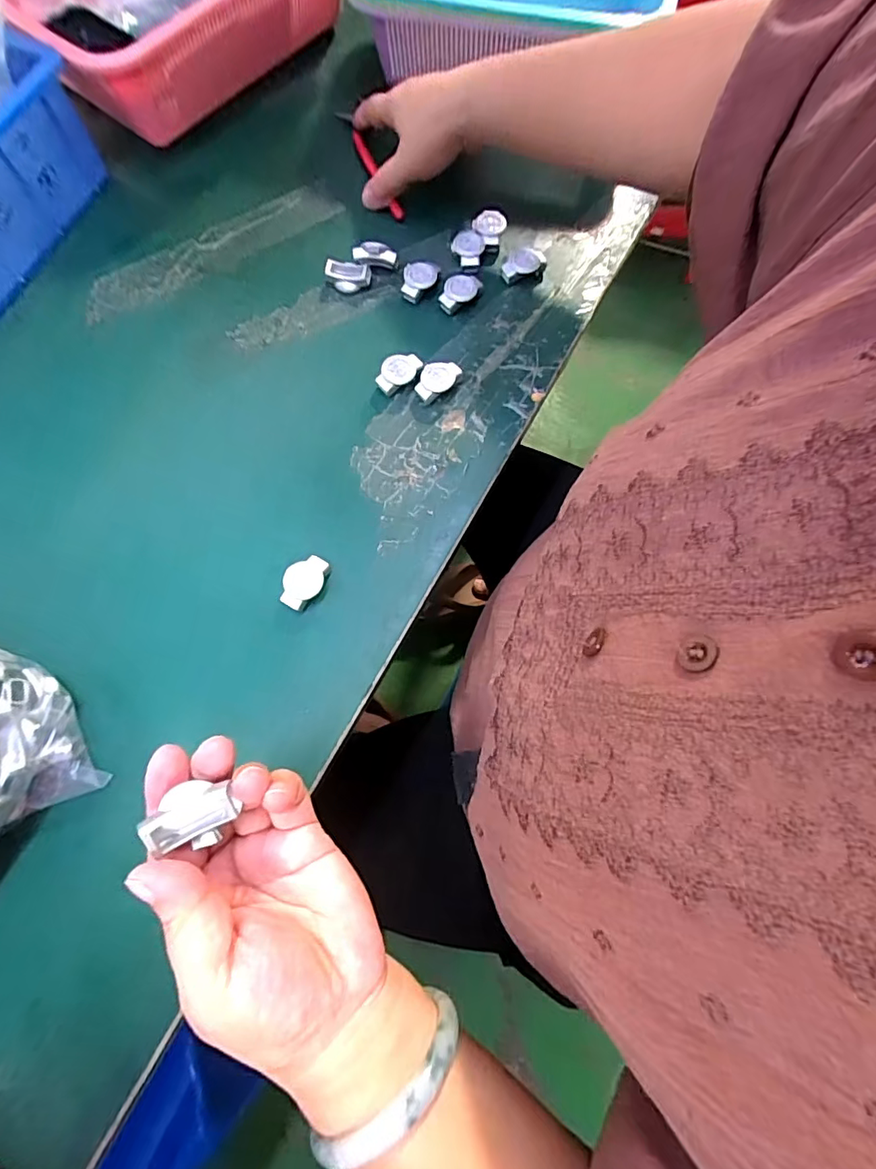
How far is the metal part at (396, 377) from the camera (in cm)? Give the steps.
Edges: (377, 386), (420, 359)
True span ≈ 3.8 cm
Apparent span = sqrt((420 - 377)^2 + (386 - 359)^2) = 51 px
Focal length ≈ 500 px
Distance from the camera = focal length * true span / apparent span = 500 * 3.8 / 51 = 37.3 cm
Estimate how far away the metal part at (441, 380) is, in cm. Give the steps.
Edges: (415, 393), (457, 365)
True span ≈ 3.8 cm
Apparent span = sqrt((457 - 415)^2 + (393 - 365)^2) = 50 px
Distance from the camera = focal length * true span / apparent span = 500 * 3.8 / 50 = 38.0 cm
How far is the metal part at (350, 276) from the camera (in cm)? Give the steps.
Edges: (324, 275), (371, 275)
True span ≈ 3.8 cm
Apparent span = 371 - 324 = 47 px
Distance from the camera = focal length * true span / apparent span = 500 * 3.8 / 47 = 40.4 cm
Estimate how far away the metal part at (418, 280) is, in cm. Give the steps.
Edges: (416, 261), (416, 304)
True span ≈ 3.4 cm
Apparent span = 304 - 261 = 43 px
Distance from the camera = focal length * true span / apparent span = 500 * 3.4 / 43 = 39.5 cm
